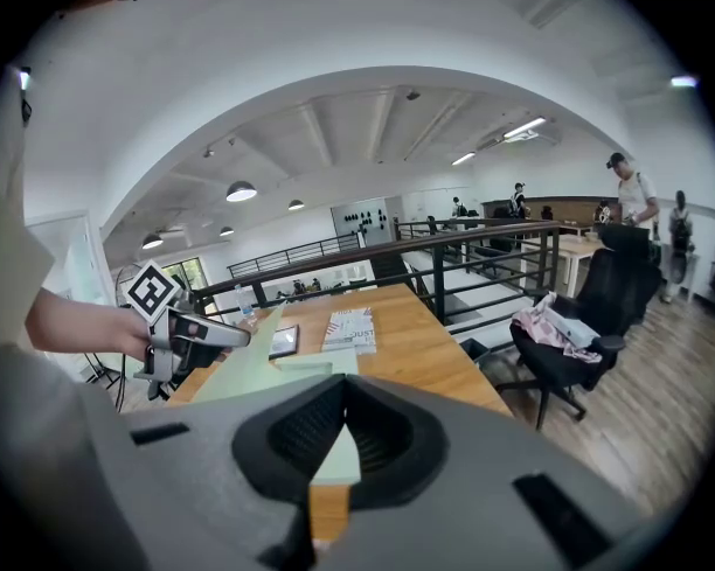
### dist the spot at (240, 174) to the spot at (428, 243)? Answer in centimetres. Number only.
554.5

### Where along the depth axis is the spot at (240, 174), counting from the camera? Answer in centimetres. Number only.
394.4

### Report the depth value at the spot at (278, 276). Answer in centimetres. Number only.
115.2

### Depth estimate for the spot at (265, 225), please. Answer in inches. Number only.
254.9

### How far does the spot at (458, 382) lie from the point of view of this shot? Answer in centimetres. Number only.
36.4

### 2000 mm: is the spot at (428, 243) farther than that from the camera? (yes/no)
no

